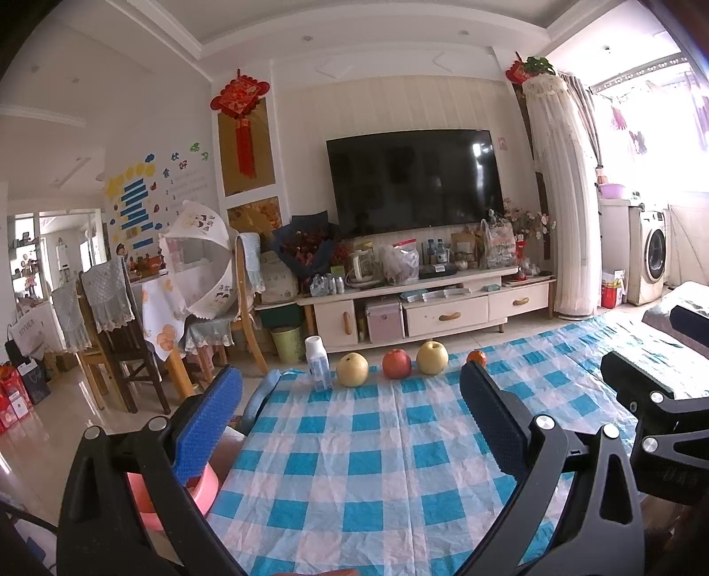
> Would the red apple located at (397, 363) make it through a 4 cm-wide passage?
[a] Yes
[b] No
[b] No
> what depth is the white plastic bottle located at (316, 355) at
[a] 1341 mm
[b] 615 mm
[b] 615 mm
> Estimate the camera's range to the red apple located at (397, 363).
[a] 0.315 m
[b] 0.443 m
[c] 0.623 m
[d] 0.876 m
[c] 0.623 m
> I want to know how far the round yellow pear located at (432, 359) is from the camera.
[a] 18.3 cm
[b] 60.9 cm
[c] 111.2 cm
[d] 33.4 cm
[b] 60.9 cm
